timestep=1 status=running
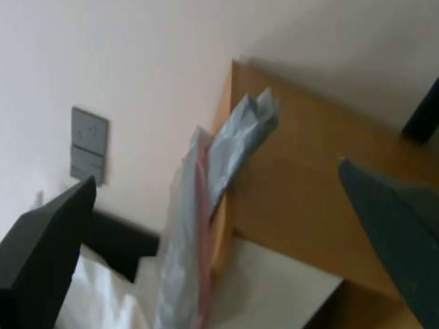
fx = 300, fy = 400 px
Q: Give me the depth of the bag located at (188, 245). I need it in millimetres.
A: Depth: 404 millimeters.
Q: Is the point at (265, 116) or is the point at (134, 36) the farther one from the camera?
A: The farther one is the point at (134, 36).
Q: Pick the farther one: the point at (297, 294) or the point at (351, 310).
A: The more distant is the point at (351, 310).
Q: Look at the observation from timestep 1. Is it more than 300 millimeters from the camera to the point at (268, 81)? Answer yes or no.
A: Yes.
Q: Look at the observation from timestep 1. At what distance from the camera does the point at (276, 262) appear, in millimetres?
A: The camera is 397 millimeters from the point at (276, 262).
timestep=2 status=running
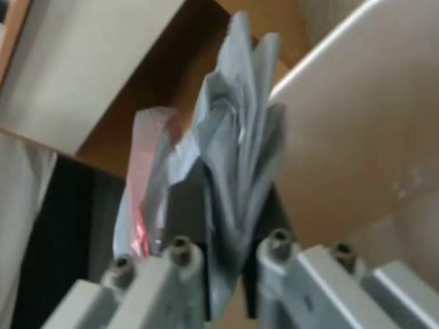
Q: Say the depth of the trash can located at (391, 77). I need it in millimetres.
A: Roughly 236 millimeters from the viewpoint.
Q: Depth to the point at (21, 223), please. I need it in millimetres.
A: 504 millimeters from the camera.
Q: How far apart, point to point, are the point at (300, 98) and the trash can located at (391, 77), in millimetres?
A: roughly 68 millimeters
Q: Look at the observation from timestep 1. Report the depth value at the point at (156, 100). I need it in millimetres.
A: Approximately 669 millimeters.
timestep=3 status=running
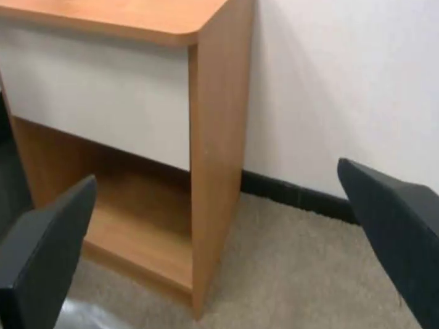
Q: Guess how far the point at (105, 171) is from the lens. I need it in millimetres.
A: It's roughly 762 millimeters from the lens.
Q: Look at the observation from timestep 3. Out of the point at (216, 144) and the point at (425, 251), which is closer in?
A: The point at (425, 251).
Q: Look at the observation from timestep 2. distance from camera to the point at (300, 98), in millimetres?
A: The point at (300, 98) sits about 241 millimeters away.
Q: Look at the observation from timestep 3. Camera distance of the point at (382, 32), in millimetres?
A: Depth: 586 millimeters.
